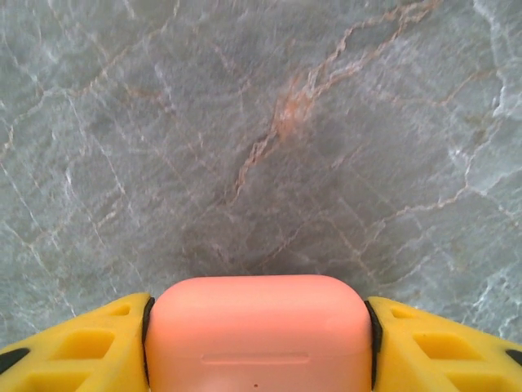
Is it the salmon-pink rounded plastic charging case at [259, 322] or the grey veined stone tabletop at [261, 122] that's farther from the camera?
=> The grey veined stone tabletop is the more distant one.
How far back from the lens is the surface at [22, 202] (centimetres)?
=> Somewhere near 11.4 centimetres.
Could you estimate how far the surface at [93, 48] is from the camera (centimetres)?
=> Its depth is about 10.5 centimetres.
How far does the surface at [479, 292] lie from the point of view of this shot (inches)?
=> Roughly 4.0 inches.
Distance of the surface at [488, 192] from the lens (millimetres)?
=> Roughly 98 millimetres.
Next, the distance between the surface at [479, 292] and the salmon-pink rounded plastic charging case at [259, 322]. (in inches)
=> It's about 3.0 inches.
